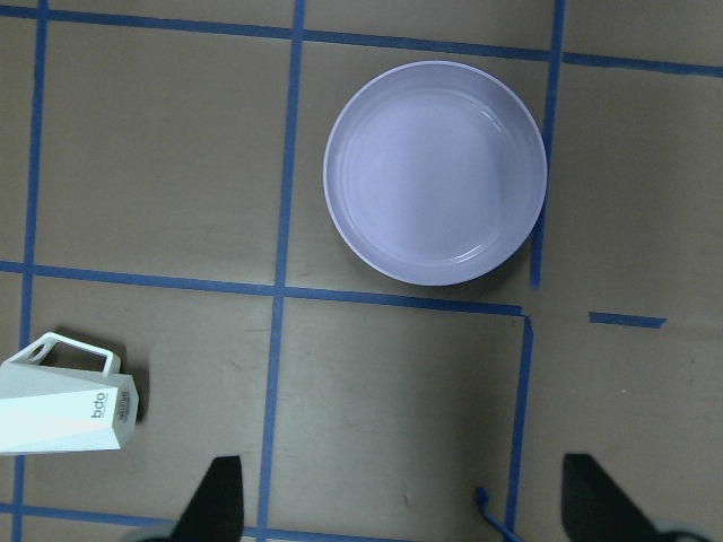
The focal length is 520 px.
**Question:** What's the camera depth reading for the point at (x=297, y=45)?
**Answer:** About 485 mm

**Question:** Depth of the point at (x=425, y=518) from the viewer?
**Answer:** About 509 mm

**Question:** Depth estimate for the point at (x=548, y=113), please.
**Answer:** About 487 mm

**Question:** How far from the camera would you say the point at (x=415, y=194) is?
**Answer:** About 488 mm

